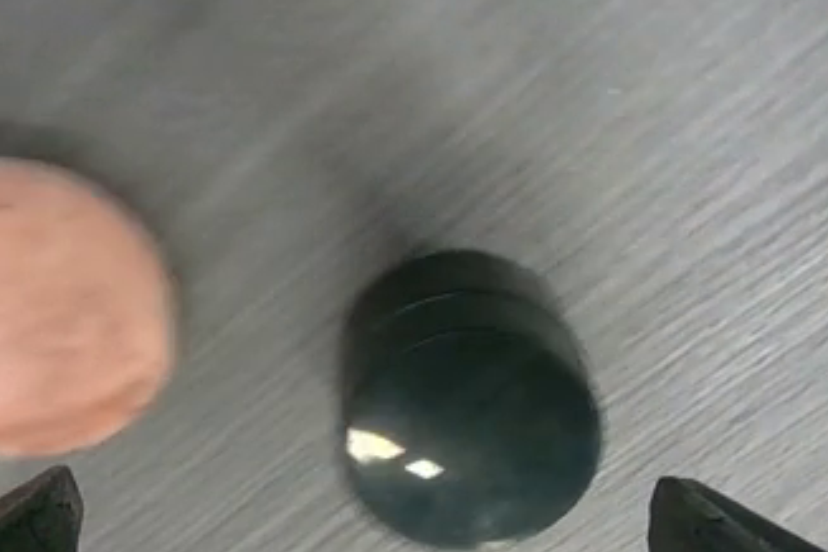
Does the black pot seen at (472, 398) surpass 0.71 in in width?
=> yes
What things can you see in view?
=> Two round objects, gripper fingertips, a streaked surface
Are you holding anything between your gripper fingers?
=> No, nothing is gripped between your fingers.
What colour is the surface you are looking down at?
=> Grey
